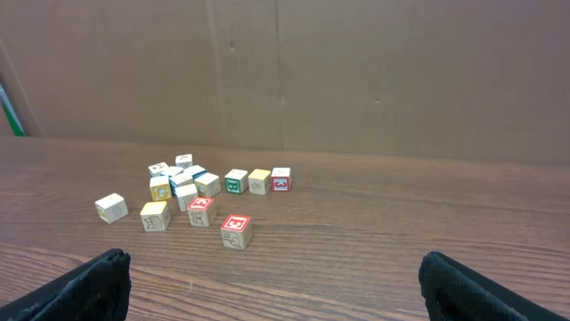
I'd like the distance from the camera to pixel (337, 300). 29.7 cm
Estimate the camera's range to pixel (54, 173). 60.5 cm
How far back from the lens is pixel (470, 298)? 7.1 cm
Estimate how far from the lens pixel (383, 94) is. 55.3 cm
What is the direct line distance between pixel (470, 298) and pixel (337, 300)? 25.3 cm
